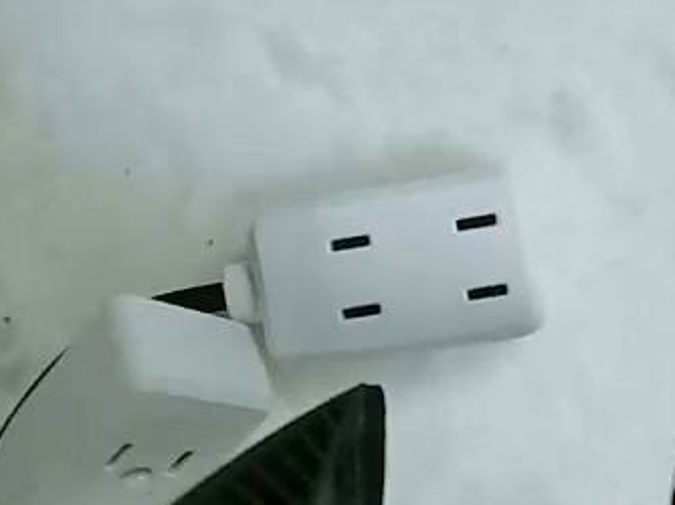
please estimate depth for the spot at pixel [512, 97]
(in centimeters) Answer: Approximately 17.0 cm
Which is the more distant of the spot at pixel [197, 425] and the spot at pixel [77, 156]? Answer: The spot at pixel [77, 156]
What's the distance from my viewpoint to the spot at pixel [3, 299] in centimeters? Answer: Approximately 18.6 cm
